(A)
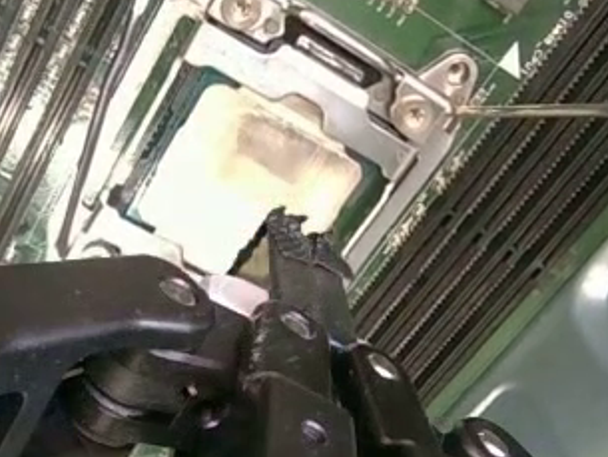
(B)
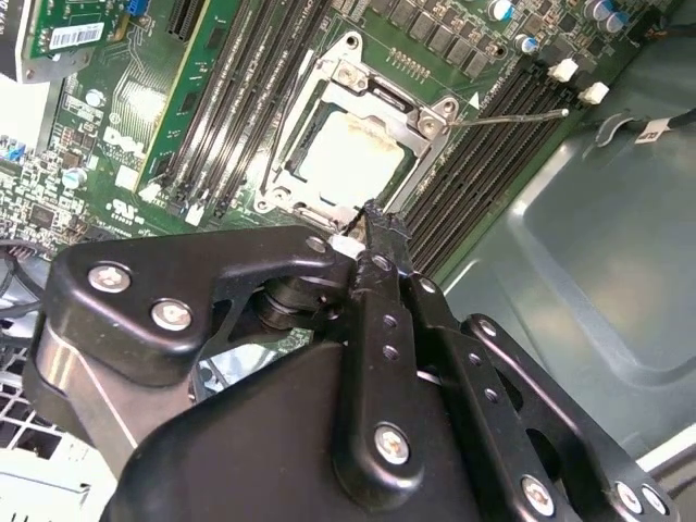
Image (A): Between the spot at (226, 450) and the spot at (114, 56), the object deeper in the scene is the spot at (114, 56).
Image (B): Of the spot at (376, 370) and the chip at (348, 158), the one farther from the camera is the chip at (348, 158).
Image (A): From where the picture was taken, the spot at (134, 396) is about 10.4 cm away.
